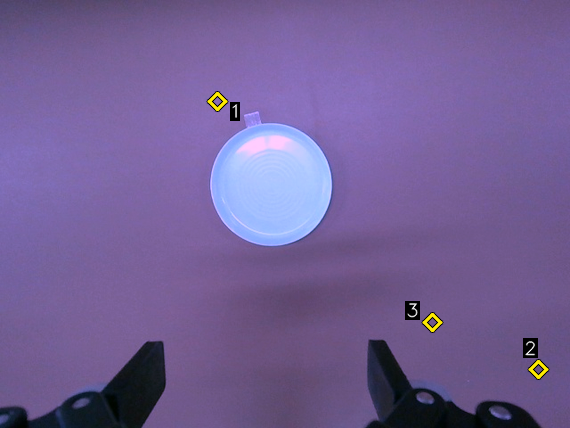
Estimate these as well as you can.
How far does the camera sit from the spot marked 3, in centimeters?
54.7 centimeters.
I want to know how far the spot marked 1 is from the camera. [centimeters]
52.5 centimeters.
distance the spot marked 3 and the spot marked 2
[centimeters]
18.5 centimeters.
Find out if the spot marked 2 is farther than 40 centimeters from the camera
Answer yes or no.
Yes.
